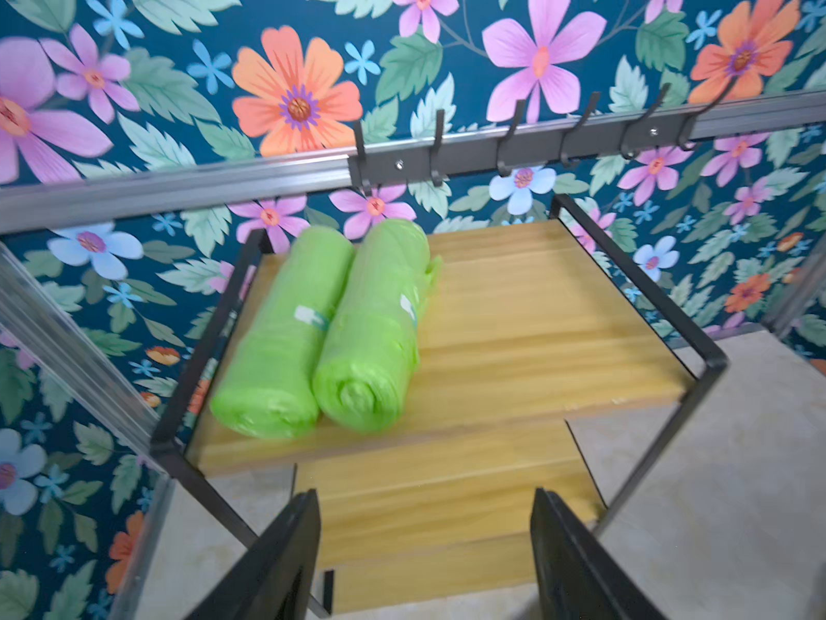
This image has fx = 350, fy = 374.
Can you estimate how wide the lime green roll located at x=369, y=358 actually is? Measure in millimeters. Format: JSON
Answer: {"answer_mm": 44}
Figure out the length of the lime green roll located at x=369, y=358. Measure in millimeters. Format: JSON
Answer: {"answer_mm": 139}
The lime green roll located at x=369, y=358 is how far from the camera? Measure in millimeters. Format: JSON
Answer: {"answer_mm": 163}
